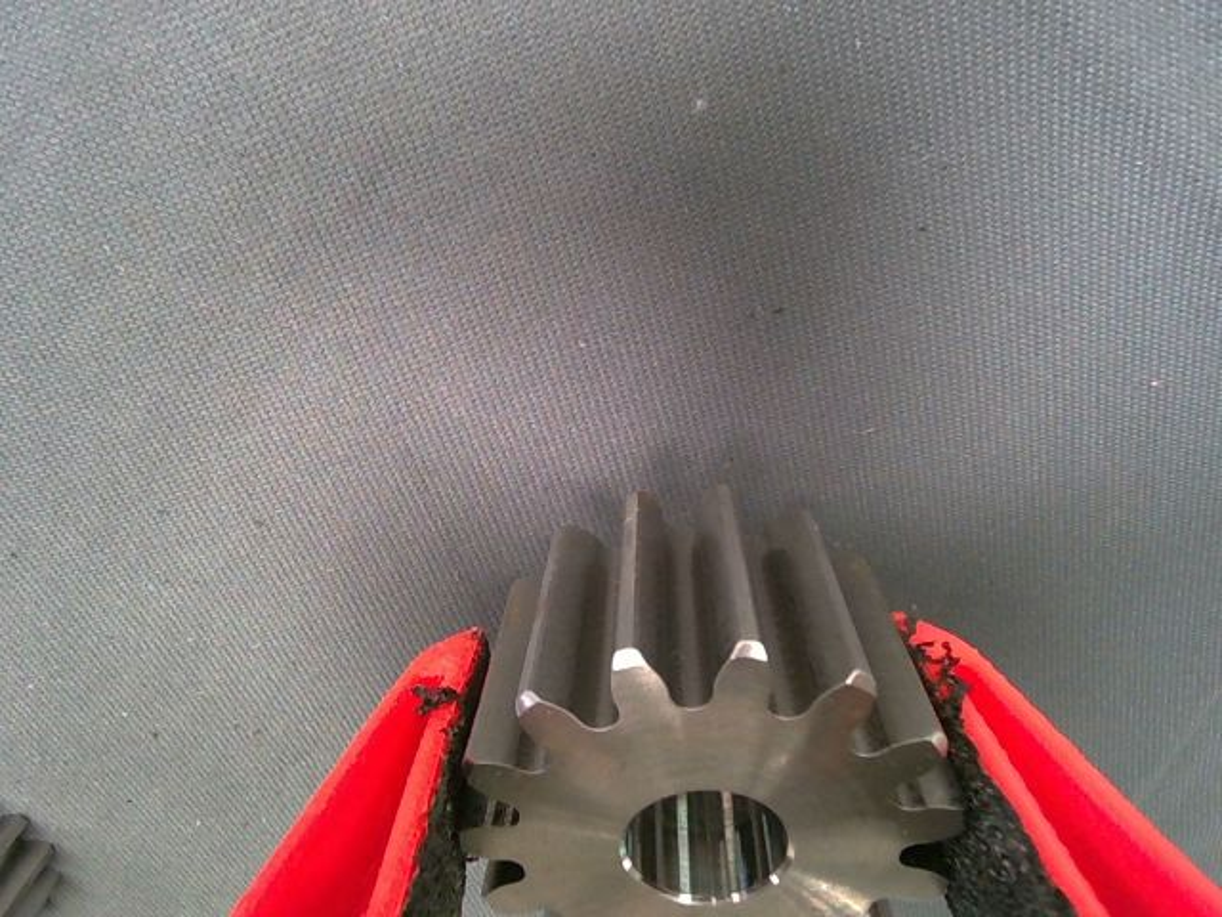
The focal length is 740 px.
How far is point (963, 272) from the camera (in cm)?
9.9
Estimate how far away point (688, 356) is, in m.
0.101
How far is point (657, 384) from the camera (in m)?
0.103
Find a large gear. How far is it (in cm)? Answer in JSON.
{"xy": [707, 734], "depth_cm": 6.7}
